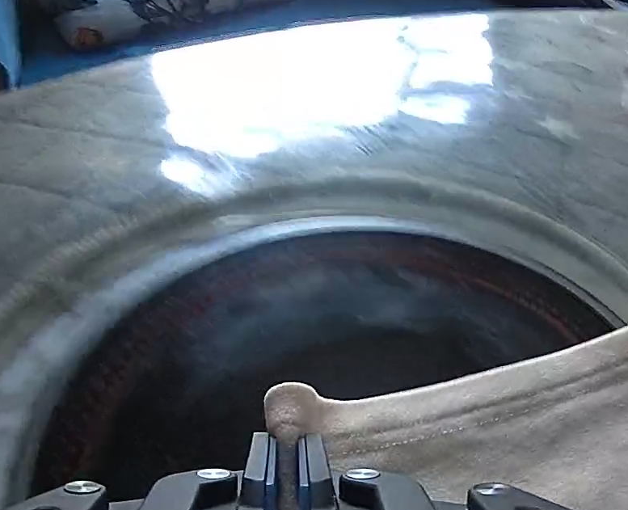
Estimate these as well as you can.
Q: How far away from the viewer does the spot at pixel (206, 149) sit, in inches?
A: 12.3
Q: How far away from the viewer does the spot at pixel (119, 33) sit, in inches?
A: 49.4
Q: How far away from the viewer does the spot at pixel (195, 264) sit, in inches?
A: 9.7
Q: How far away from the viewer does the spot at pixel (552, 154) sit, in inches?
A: 12.2
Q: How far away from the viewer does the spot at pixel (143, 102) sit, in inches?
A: 14.0
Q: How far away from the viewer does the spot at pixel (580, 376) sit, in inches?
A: 7.4
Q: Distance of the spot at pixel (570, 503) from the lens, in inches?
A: 6.3
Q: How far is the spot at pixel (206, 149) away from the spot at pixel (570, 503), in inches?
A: 9.5
